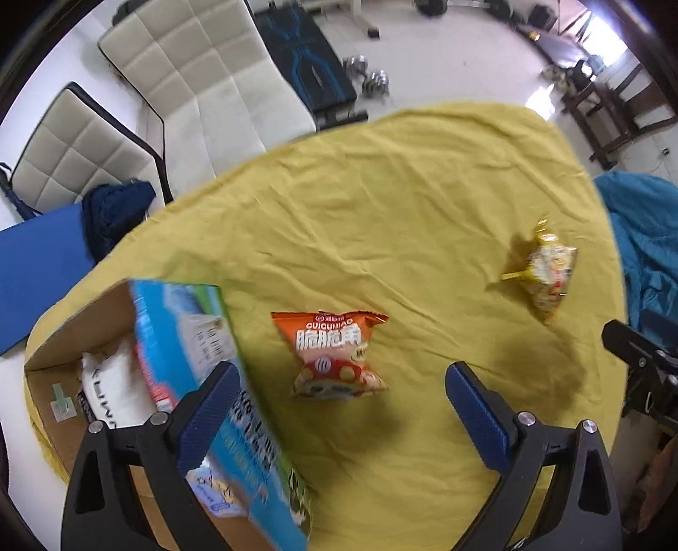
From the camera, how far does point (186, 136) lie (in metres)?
0.547

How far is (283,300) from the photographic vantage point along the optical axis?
0.206m

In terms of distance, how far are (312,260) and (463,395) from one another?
0.152 meters

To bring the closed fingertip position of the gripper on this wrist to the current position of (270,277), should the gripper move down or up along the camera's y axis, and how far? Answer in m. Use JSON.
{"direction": "up", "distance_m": 0.042}

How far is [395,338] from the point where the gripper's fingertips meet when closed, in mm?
86

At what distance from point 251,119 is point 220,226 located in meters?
0.513

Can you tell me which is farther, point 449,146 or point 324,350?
point 449,146

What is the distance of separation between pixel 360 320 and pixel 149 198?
69.7 centimetres

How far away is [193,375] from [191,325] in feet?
0.121

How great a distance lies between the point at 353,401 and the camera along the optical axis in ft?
0.675

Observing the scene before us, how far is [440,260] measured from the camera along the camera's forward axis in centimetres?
20.1

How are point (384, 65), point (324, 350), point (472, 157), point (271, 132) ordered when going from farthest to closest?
1. point (384, 65)
2. point (271, 132)
3. point (472, 157)
4. point (324, 350)

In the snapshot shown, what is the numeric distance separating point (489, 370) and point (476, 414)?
152mm

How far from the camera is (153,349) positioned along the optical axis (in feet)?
0.364

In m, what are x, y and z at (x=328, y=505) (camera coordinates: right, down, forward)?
(-0.015, 0.240, 0.205)

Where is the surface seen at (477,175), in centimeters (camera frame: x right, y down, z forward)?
(12.6, -10.2, 19.9)

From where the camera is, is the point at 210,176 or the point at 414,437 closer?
the point at 414,437

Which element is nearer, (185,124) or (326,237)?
(326,237)

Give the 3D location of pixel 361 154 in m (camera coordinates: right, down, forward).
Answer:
(0.017, -0.117, 0.207)

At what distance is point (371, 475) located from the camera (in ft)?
0.669

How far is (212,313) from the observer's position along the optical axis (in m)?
0.187

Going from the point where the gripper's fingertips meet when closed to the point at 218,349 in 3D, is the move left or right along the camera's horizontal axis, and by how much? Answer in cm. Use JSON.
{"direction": "left", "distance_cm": 9.4}

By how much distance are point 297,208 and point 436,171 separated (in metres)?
0.127

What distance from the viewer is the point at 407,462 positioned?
202mm

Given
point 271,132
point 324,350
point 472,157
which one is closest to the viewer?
point 324,350

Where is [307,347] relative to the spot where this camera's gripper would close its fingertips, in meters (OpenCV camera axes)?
(-0.024, 0.009, 0.046)

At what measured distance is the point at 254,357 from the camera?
0.686 ft
